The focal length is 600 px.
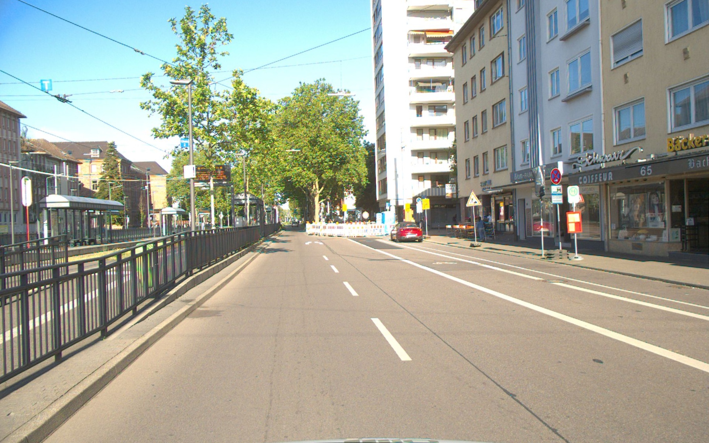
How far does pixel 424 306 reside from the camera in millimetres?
10944

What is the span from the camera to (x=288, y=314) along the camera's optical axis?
1006 centimetres

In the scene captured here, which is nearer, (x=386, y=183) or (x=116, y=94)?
(x=116, y=94)

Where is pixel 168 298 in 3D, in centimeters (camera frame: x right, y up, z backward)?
(-338, -134, -1050)

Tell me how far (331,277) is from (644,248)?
12519mm

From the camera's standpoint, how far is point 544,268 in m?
19.3

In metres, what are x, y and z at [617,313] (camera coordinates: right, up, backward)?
(4.48, -1.59, -10.39)

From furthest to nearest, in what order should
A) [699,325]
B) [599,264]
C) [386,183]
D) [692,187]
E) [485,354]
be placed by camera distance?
[386,183] > [692,187] > [599,264] > [699,325] > [485,354]

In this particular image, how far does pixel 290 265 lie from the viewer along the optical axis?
21.7 m

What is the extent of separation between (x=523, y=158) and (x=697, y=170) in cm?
1708

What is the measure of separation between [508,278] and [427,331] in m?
8.67

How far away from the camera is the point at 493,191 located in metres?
37.1

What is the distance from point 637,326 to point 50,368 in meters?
7.70

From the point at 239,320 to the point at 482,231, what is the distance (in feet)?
99.3

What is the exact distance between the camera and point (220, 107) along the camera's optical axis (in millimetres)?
19674

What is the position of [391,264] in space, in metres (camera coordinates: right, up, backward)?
(1.17, -1.65, -22.10)

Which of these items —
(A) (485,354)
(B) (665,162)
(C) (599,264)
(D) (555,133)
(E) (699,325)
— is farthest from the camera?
(D) (555,133)

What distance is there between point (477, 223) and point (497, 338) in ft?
100

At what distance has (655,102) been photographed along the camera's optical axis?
21.3 metres

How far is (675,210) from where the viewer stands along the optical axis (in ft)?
68.1

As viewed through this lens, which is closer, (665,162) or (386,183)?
(665,162)

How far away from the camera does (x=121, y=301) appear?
824 cm

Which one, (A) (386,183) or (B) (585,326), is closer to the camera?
(B) (585,326)
